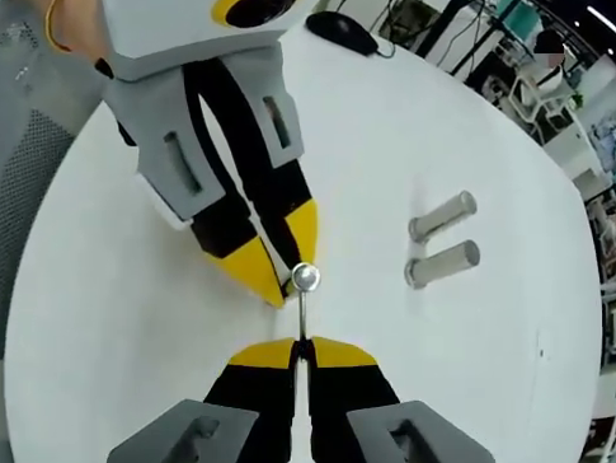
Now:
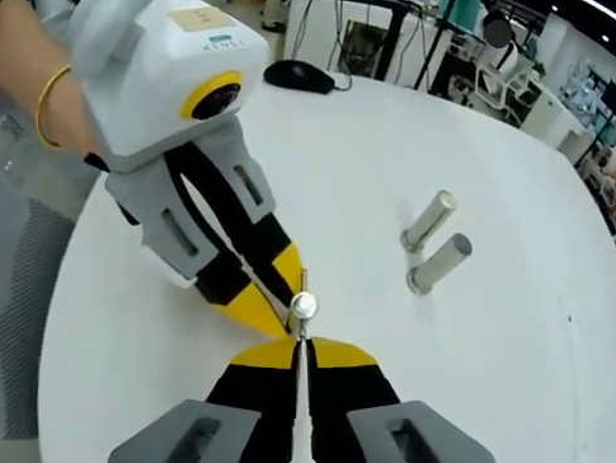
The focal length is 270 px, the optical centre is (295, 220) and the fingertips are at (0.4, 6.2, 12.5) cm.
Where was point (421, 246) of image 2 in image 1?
[426, 238]
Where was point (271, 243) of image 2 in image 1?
[288, 194]
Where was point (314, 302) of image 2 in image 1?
[317, 275]
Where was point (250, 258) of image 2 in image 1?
[261, 208]
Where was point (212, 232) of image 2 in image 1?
[223, 169]
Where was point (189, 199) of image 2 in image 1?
[203, 125]
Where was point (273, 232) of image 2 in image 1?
[294, 182]
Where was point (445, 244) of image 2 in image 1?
[454, 246]
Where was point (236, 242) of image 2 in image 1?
[248, 186]
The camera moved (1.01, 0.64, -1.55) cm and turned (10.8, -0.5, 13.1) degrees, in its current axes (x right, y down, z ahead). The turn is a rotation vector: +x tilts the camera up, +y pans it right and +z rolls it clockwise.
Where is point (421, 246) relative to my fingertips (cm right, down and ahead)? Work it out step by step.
Same point in image 1: (426, 238)
Lens distortion: too large to triangulate
Depth ≈ 22.6 cm
Right of the camera ≈ 11.4 cm
Down from the camera ≈ 2.3 cm
From the fingertips = (right, down, depth) - fingertips = (11.4, 2.3, 22.6) - (0.4, 6.2, 12.5) = (11.0, -3.9, 10.1) cm
Between the fingers? no
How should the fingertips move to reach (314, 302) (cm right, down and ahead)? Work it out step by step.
Same point in image 1: (317, 275)
Lens distortion: small
Corrected for the turn = (317, 275) rotated by (-10.8, 0.5, -13.1) degrees = (339, 323)
Shift in x = 339 - 314 = 25 px
Pixels from centre = 339 - 295 = 44 px
Depth = (focal length × move right - pixels from centre × move ahead) / shift = (270 × 1.01 - 44 × (-1.55)) / 25 = (272.7 - (-68.2)) / 25 = 340.9 / 25 = 13.6 cm
Right of the camera ≈ 1.0 cm
Down from the camera ≈ 4.3 cm
From the fingertips = (right, down, depth) - fingertips = (1.0, 4.3, 13.6) - (0.4, 6.2, 12.5) = (0.6, -1.9, 1.1) cm
Between the fingers? no
